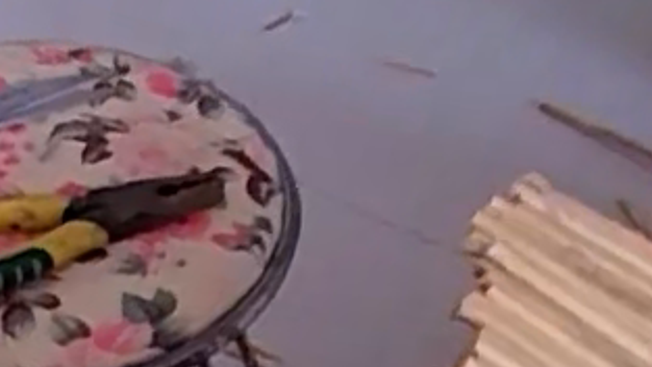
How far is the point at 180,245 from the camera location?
24.34 inches

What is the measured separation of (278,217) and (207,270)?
6.0 centimetres

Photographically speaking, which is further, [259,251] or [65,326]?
[259,251]

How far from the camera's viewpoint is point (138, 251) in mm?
609

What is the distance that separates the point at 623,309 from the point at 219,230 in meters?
0.228

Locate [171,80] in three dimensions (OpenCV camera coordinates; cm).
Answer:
(-9.5, -6.3, 74.0)

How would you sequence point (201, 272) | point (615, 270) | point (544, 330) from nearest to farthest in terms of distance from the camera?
point (544, 330) → point (615, 270) → point (201, 272)

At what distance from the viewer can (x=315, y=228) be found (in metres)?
1.176

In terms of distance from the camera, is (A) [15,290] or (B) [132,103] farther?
(B) [132,103]

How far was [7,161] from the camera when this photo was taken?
662 mm

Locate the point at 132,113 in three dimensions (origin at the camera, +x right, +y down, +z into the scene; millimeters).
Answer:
(-114, -41, 706)

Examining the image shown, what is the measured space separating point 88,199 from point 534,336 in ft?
0.898

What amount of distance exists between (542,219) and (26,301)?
24.8cm

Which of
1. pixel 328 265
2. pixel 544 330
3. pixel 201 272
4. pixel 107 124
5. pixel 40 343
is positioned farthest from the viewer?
pixel 328 265

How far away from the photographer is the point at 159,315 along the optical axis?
22.65 inches

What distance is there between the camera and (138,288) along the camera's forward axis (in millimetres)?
592

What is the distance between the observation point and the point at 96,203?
2.018 feet

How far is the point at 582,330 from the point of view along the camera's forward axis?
0.446 m

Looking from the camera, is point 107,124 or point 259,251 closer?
point 259,251

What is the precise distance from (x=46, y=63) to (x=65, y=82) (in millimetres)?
24

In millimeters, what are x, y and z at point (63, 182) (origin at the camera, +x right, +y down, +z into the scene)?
(-143, 0, 653)

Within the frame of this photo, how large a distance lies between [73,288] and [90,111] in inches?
6.08

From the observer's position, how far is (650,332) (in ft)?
1.538
